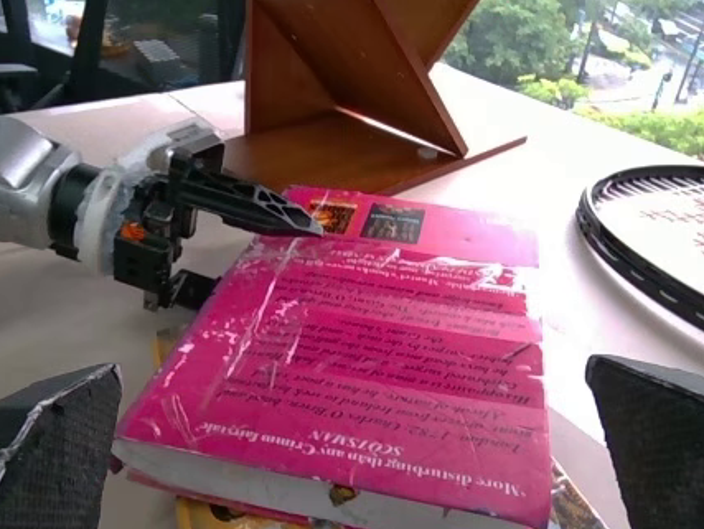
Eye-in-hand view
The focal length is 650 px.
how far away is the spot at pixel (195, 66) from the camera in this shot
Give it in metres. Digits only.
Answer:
1.008
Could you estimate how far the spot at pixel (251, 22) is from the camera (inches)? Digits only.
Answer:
21.4
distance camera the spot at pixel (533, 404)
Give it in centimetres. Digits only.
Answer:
25.3
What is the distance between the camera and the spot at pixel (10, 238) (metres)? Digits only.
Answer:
0.329
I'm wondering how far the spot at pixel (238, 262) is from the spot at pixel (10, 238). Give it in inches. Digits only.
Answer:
4.8
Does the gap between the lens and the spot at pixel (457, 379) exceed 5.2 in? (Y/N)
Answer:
Y
